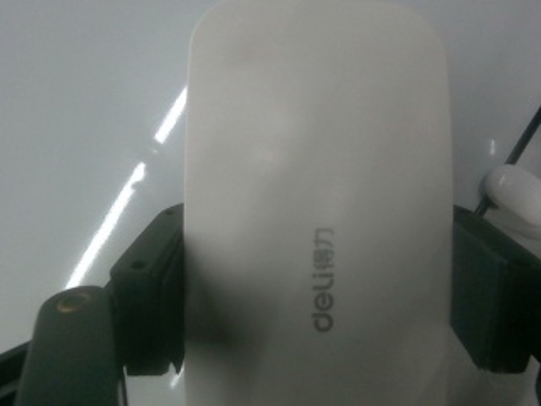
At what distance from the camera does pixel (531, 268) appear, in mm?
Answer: Maybe 64 mm.
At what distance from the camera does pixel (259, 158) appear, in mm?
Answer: Maybe 80 mm.
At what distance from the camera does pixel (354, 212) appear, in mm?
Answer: Maybe 79 mm.
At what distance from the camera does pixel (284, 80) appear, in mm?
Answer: Maybe 81 mm.
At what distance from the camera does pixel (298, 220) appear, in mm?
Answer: Maybe 79 mm.
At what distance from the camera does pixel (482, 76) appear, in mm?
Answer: Maybe 113 mm.
